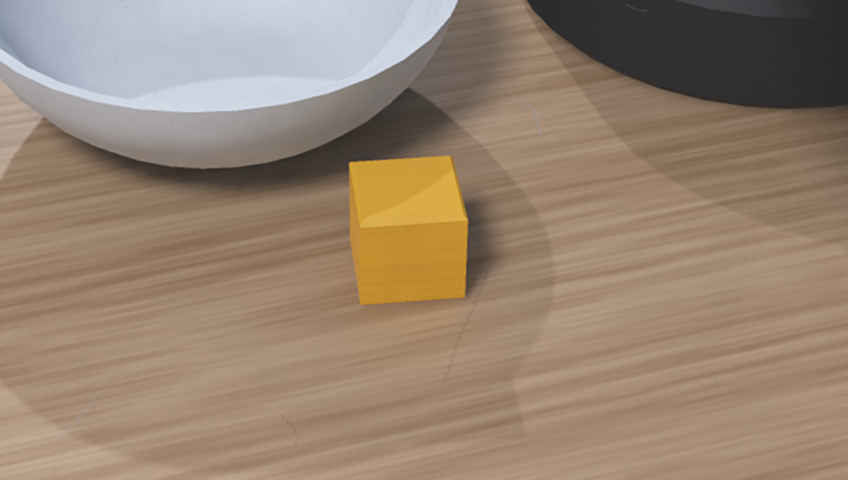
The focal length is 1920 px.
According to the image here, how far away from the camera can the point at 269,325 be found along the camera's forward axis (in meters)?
0.443

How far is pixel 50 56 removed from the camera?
1.664 feet

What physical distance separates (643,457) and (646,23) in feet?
0.461

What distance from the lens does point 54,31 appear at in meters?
0.514

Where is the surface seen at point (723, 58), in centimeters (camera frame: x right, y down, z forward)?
(7.8, -4.7, 50.2)

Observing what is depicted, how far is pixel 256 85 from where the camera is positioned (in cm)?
51.1

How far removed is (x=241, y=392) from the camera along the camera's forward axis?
16.75 inches

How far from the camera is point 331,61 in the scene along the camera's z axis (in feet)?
1.707

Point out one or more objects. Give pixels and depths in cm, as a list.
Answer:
- cube [407,230]: 43.6 cm

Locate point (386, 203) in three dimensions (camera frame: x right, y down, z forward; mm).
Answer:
(-9, -8, 439)

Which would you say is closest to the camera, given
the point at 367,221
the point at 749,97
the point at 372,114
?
the point at 367,221

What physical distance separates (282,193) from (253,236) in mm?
18

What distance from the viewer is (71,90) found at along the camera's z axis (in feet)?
1.461

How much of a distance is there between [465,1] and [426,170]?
4.61 inches

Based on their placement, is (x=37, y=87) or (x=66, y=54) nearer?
(x=37, y=87)

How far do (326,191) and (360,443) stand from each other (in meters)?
0.089

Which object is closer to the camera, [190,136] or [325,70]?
[190,136]

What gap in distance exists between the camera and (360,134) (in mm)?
502
